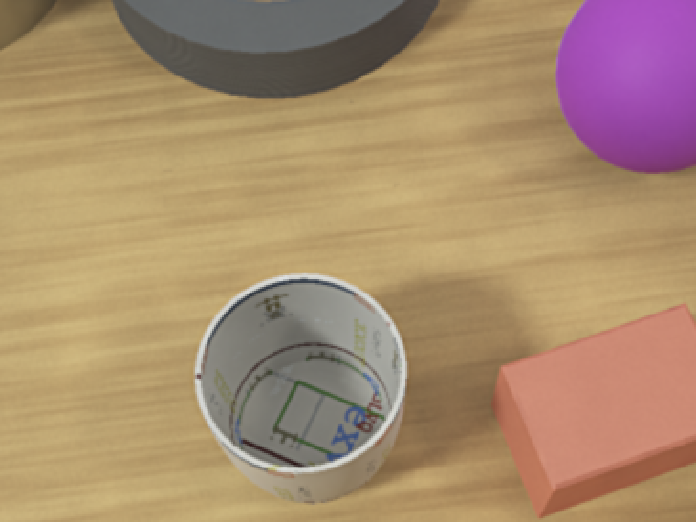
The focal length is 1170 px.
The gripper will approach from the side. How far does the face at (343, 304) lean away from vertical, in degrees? 1°
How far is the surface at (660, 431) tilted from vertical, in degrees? 90°
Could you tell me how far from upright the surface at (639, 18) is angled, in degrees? 67°
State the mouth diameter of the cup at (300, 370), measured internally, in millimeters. 47 mm
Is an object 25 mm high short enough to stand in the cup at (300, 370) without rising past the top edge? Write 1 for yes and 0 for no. 1
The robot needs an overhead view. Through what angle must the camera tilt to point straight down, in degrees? 25°
